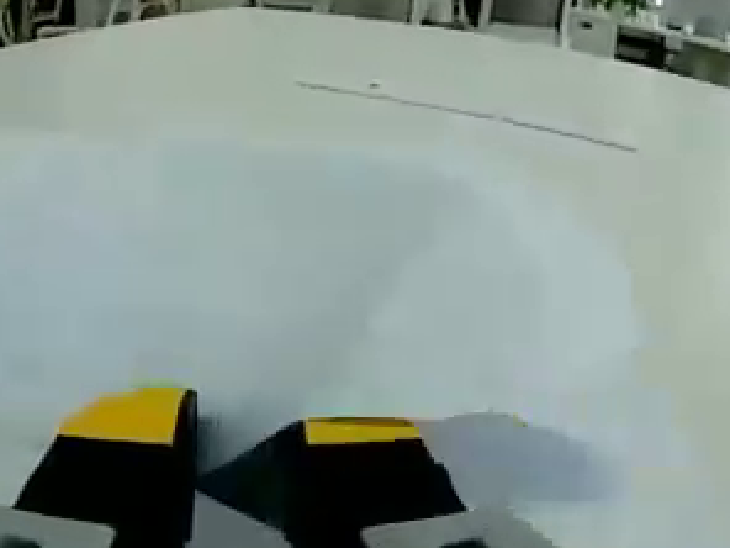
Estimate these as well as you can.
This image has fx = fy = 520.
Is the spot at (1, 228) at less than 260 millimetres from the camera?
Yes
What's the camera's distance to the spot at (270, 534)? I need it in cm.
10.1 centimetres
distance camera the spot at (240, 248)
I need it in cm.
19.4 centimetres
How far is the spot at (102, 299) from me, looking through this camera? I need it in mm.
155 millimetres
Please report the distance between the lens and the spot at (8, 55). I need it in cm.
47.5 centimetres
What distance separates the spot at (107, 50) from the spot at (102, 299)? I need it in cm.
49.3 centimetres
